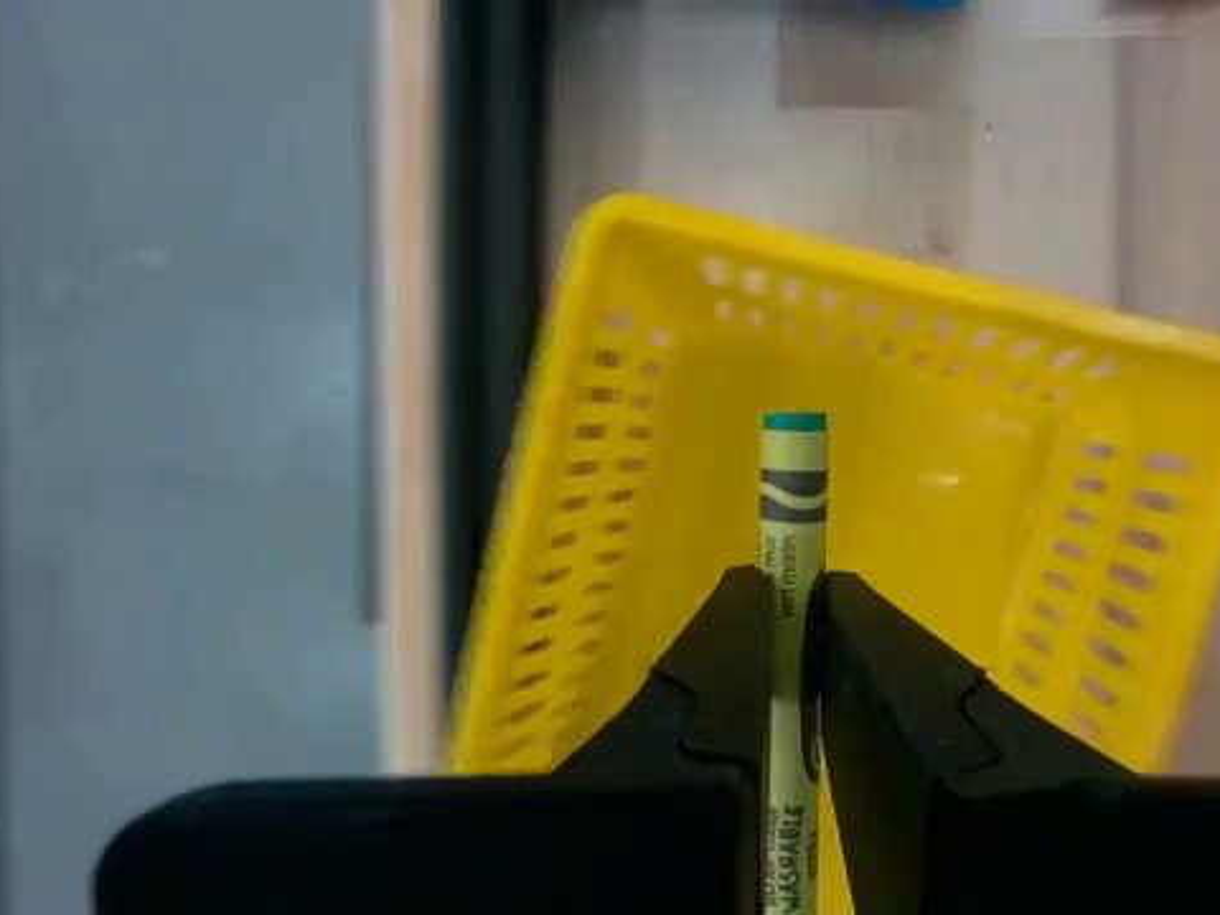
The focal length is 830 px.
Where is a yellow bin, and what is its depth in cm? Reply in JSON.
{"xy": [1050, 420], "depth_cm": 17.8}
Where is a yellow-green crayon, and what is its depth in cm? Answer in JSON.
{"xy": [796, 430], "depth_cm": 9.8}
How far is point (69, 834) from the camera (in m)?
1.15
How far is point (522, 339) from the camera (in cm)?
18.1
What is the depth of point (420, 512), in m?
0.19
